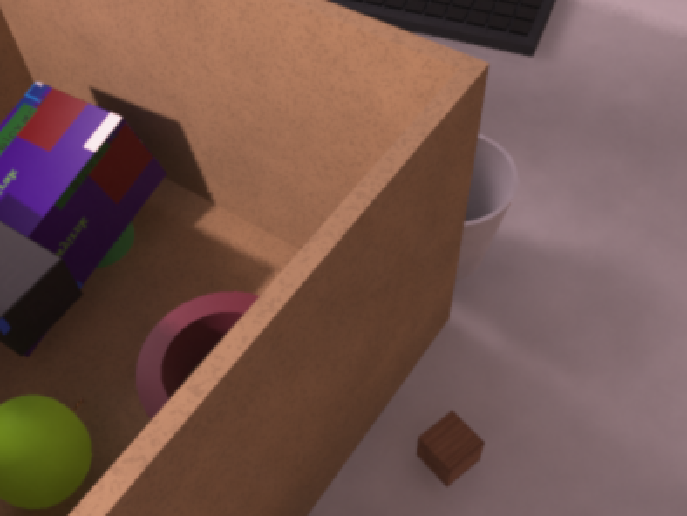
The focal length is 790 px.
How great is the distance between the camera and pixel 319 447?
0.421 meters

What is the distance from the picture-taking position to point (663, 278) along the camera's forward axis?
56.2cm

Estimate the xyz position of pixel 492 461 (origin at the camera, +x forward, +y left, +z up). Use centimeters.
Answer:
(48.5, -9.1, -12.5)

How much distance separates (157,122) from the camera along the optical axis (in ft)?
1.875

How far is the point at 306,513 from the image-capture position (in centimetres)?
46.0

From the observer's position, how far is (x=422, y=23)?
2.350 ft

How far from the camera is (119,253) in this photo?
0.577 metres

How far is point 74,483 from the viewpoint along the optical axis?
44.5 cm

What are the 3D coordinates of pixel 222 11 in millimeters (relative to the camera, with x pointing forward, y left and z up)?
(438, 67, 136)

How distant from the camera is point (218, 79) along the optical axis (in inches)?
19.16

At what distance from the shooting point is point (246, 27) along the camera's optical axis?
436mm
